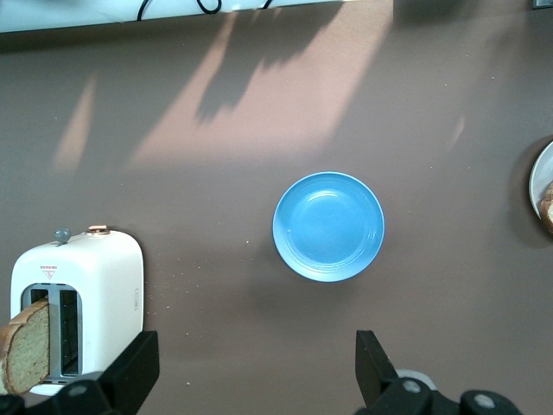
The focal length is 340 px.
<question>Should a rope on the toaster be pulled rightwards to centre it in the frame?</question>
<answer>Yes.</answer>
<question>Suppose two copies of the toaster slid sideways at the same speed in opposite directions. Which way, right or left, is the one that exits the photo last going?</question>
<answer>Right.</answer>
